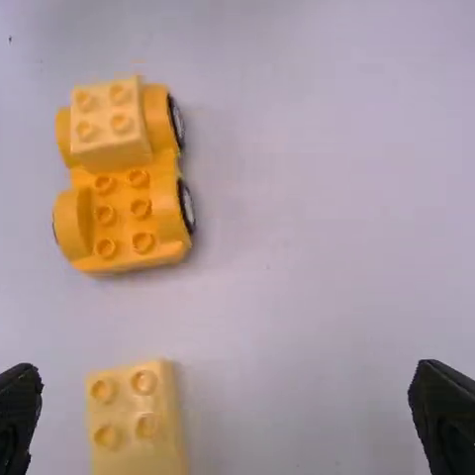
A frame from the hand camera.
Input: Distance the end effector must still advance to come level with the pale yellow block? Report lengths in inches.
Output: About 4.2 inches
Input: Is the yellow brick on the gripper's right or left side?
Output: Left
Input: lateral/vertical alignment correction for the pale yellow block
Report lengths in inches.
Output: 2.1 inches to the left, 1.6 inches up
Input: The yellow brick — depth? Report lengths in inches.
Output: About 5.8 inches
